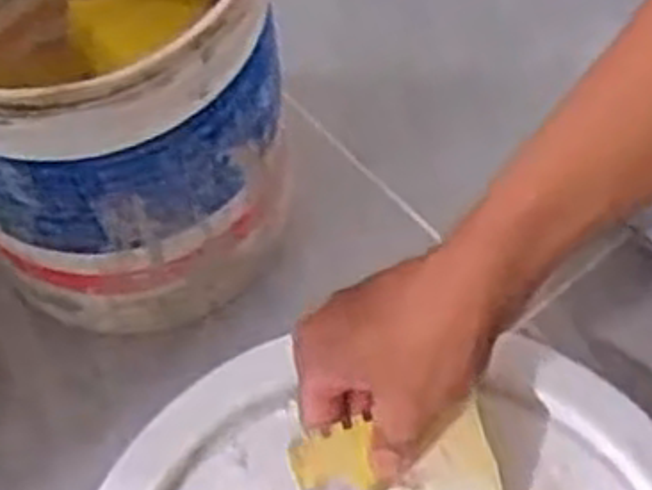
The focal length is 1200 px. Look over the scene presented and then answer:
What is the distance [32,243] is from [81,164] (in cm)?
7.5

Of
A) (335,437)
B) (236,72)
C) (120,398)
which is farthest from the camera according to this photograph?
(120,398)

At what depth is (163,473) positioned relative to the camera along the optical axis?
565mm

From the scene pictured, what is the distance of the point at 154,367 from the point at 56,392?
0.167 feet

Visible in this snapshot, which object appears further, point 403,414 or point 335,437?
point 335,437

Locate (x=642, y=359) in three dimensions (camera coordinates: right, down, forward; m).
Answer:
(0.158, 0.057, 0.595)

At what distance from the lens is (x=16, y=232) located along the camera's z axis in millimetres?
536

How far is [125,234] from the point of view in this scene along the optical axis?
0.535 meters

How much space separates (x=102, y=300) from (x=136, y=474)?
0.087 metres

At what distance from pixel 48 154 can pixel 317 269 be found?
283mm

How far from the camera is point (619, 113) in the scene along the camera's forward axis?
0.407 metres

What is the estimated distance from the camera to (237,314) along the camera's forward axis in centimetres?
62.7

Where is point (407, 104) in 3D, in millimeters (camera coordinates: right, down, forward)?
(47, -82, 697)

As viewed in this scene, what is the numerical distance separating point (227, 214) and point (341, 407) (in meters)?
0.105

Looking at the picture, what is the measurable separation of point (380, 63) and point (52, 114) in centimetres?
30.7

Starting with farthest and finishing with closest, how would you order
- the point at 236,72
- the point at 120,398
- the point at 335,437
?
the point at 120,398 → the point at 335,437 → the point at 236,72

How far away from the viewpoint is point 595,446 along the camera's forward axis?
56.1cm

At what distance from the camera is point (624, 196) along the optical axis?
17.49 inches

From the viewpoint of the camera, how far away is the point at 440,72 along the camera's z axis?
0.713 m

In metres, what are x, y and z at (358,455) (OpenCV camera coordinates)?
(0.015, 0.094, 0.536)

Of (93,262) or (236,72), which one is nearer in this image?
(236,72)

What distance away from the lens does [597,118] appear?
1.362 feet
